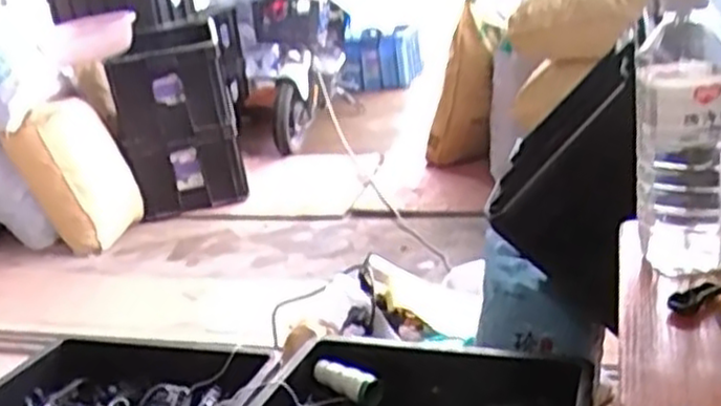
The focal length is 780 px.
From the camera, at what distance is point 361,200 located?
9.270ft

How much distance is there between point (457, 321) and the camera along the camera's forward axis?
140.2cm

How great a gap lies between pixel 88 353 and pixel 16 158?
159.2 cm

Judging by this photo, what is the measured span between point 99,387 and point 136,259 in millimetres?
1366

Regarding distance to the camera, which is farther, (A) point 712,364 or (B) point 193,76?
(B) point 193,76

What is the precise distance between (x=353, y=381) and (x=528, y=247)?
11.89 inches

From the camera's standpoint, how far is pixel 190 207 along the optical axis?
287.6 centimetres

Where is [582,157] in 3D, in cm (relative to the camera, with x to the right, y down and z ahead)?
(27.8, -5.7, 98.8)

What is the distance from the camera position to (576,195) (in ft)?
3.221

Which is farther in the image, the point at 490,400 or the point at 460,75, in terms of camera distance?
the point at 460,75

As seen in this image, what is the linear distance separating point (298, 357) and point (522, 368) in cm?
32.7

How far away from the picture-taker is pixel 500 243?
3.840 ft

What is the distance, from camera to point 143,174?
2871 millimetres

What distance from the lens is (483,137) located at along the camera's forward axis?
278.9 cm

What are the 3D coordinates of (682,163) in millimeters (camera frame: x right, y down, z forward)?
(232, -29, 568)

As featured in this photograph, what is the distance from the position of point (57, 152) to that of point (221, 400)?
5.673 ft

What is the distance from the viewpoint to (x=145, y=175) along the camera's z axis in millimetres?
2869

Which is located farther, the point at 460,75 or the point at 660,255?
the point at 460,75

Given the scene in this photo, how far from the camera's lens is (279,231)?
8.619 feet

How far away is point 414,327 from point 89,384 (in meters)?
0.555

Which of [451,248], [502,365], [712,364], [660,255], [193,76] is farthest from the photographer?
[193,76]

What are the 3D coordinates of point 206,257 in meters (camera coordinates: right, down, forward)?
(-0.486, 0.172, 2.481)

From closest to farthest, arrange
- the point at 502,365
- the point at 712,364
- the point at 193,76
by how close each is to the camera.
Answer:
the point at 712,364 < the point at 502,365 < the point at 193,76
